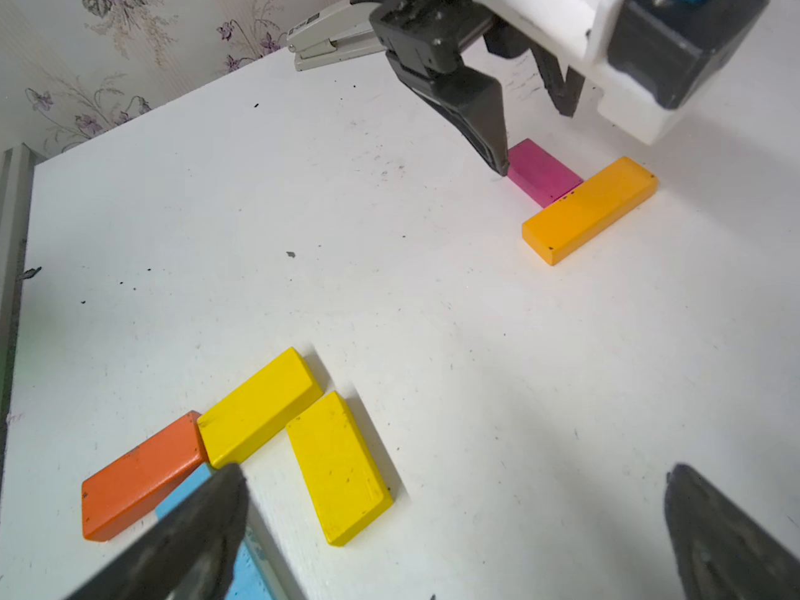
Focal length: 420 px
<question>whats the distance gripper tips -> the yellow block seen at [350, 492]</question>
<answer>12.1 cm.</answer>
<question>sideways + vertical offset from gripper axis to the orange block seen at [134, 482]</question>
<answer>16.2 cm left; 10.9 cm down.</answer>
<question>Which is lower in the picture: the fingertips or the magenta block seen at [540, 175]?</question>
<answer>The fingertips.</answer>
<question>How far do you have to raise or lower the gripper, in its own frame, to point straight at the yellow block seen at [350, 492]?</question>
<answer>9.3 cm down.</answer>
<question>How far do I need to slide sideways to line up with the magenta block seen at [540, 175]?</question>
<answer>6.5 cm right.</answer>
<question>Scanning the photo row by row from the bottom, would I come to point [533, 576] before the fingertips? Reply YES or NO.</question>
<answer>YES.</answer>
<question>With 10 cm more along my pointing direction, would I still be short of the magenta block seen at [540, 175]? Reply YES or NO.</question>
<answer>YES.</answer>
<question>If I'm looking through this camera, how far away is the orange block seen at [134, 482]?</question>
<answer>21.5 cm.</answer>
